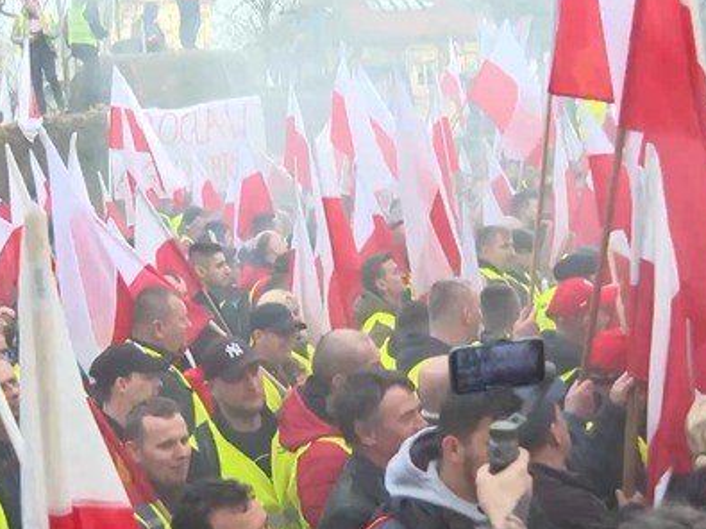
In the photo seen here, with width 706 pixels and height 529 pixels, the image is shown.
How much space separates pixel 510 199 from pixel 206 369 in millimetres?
6724

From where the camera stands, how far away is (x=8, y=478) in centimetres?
552

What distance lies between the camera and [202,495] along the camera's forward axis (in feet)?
13.2

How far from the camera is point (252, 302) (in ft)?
32.2

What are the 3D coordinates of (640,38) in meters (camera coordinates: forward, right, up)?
(4.88, 0.82, 0.64)

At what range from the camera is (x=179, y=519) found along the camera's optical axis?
405 centimetres

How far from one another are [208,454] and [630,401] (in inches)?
67.8

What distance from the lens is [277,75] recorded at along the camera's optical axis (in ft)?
129

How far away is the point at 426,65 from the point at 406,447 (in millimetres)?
50587

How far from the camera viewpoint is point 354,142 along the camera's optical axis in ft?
34.3

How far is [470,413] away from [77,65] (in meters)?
23.9

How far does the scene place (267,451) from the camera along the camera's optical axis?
6038 mm

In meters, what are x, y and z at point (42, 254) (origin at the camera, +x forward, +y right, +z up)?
(3.13, -0.57, 0.02)

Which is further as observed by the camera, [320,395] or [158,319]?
[158,319]

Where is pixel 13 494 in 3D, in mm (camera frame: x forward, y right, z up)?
(5457, -1092, -739)

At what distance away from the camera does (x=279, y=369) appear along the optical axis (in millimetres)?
7205

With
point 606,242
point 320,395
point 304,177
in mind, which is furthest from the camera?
point 304,177

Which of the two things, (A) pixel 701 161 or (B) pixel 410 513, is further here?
(A) pixel 701 161

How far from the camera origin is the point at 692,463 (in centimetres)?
460

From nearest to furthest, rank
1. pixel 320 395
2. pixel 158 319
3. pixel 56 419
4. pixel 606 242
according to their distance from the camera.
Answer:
pixel 56 419
pixel 606 242
pixel 320 395
pixel 158 319

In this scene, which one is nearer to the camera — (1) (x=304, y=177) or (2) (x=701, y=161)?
(2) (x=701, y=161)

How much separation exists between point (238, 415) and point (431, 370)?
3.68 ft

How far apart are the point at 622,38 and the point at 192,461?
2214 mm
